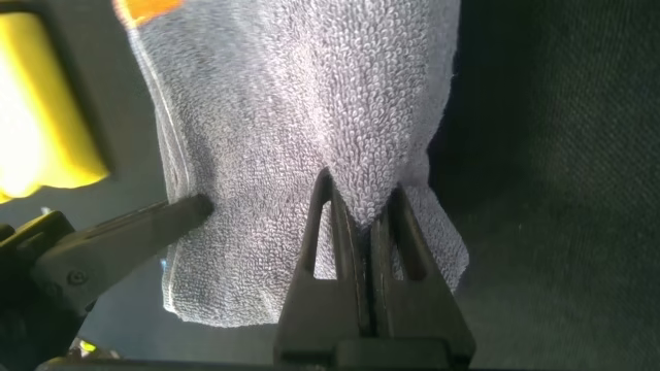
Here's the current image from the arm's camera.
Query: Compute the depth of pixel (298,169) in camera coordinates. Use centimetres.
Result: 15.9
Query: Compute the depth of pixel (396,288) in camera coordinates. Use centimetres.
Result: 8.0
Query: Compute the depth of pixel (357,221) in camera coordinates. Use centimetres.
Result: 10.2
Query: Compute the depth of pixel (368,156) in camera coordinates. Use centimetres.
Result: 11.1
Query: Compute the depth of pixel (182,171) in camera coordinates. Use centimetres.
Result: 18.0
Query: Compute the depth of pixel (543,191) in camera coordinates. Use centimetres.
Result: 14.0
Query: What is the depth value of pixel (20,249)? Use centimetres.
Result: 15.0
